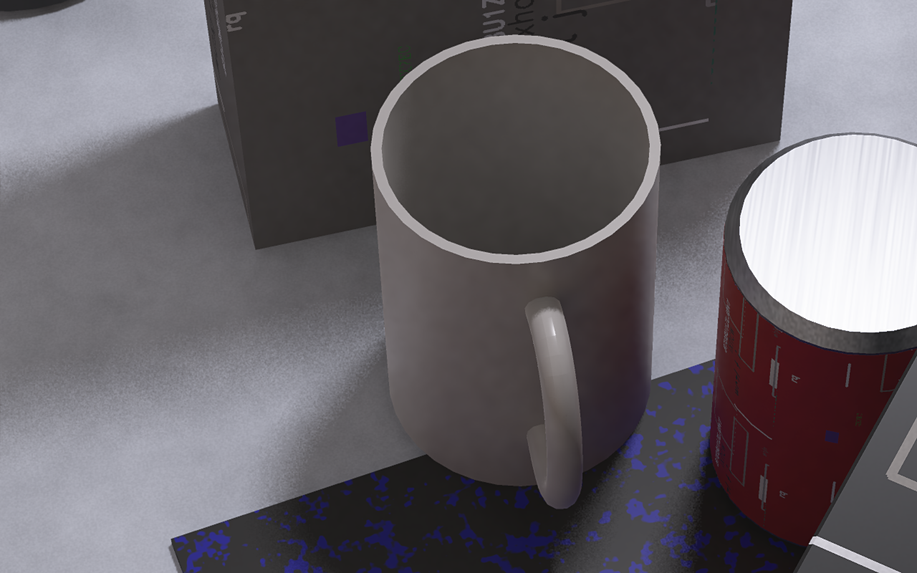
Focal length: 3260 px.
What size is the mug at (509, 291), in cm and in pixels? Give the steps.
Real span: about 13.6 cm
Edges: (502, 484), (520, 35)
Span in pixels = sqrt((520 - 502)^2 + (484 - 35)^2) = 449 px
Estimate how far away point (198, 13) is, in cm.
107.3
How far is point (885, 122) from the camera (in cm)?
103.9
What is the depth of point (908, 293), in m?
0.862
